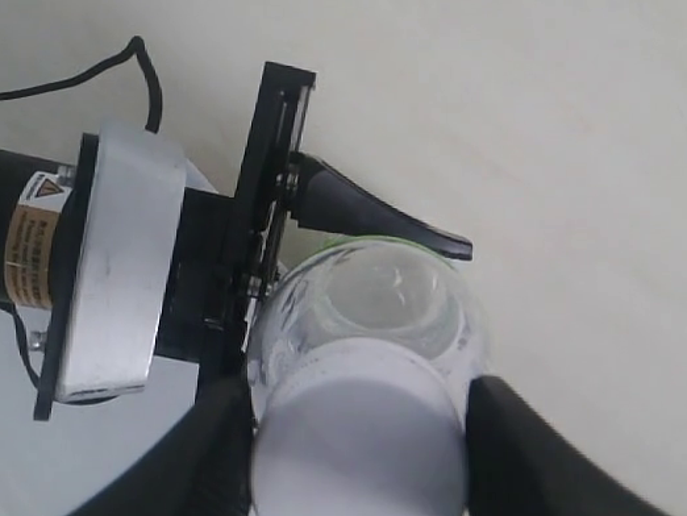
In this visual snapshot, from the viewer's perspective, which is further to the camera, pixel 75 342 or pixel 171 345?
pixel 171 345

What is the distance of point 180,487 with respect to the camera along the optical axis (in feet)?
0.262

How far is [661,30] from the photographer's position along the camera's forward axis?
355mm

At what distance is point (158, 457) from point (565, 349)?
29.6cm

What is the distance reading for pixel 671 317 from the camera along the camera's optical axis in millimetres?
343

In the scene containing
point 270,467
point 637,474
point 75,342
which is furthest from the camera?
point 637,474

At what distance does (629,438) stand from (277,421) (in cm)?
29.4

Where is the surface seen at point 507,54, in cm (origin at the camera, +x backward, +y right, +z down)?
(-35.9, 9.1, -11.3)

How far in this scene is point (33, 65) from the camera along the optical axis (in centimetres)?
37.8

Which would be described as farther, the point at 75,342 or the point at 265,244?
the point at 265,244

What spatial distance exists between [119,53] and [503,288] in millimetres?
254

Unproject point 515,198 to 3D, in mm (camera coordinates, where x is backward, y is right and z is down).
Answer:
(-354, 94, -33)

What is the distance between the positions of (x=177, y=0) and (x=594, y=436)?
0.332 metres

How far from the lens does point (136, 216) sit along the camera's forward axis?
0.165 m

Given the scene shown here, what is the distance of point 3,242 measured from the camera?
0.224 metres

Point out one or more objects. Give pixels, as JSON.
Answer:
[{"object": "bottle cap", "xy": [358, 475]}]

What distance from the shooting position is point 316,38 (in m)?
0.365

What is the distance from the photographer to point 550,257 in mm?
350
